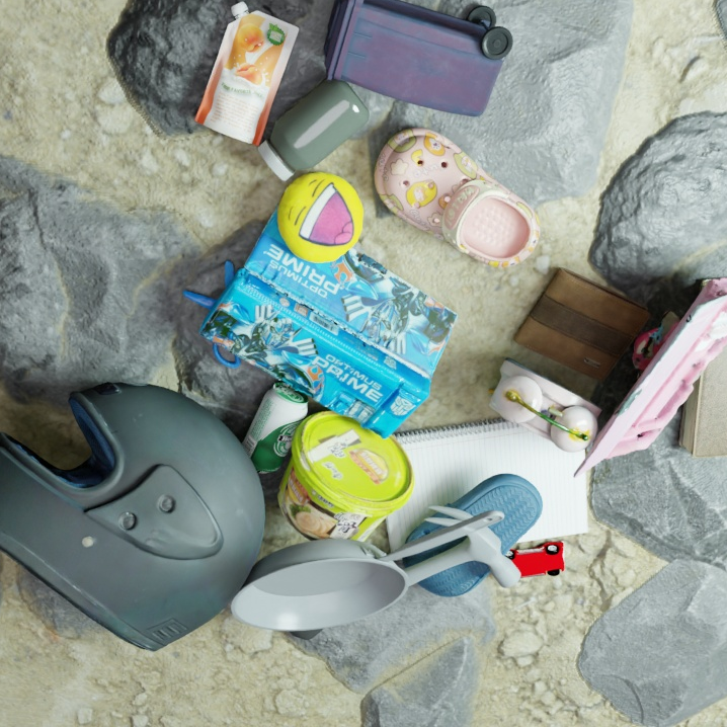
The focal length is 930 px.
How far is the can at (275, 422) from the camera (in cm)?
106.0
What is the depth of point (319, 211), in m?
0.943
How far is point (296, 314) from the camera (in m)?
0.957
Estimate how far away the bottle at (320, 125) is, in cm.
92.5
